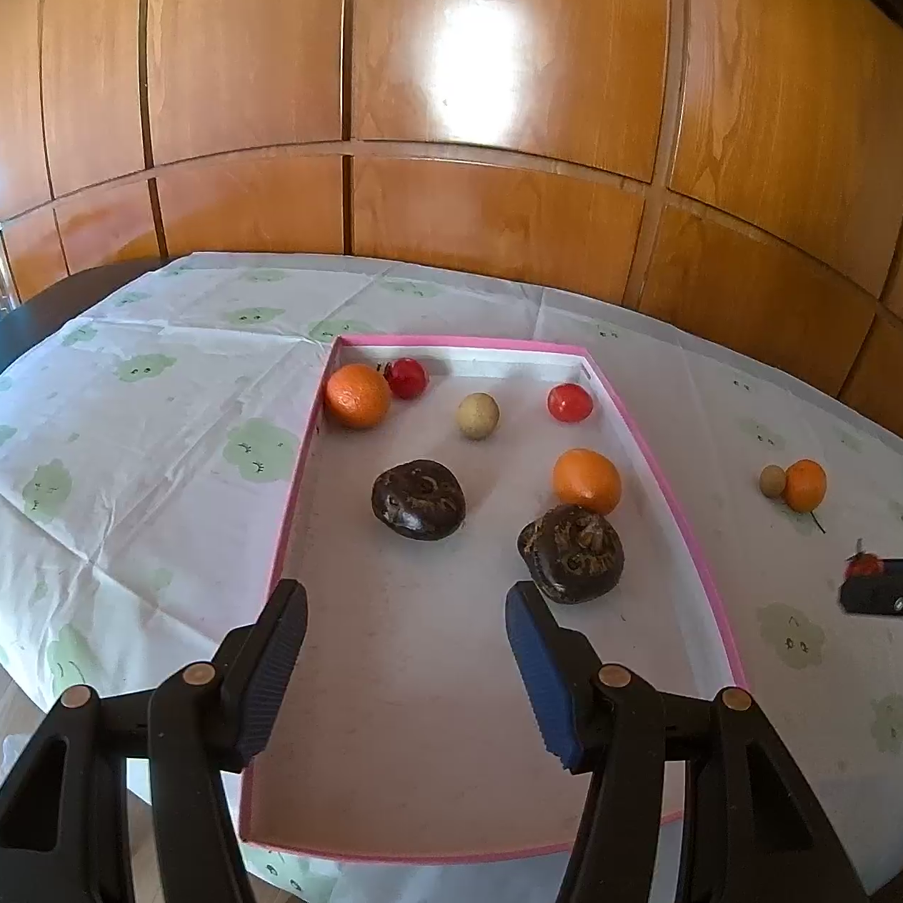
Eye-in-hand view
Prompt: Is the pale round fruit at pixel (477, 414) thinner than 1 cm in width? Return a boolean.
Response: False

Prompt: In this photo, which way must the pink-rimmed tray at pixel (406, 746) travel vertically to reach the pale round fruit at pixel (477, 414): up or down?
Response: Up.

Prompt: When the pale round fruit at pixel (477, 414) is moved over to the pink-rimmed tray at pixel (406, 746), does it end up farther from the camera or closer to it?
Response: Closer.

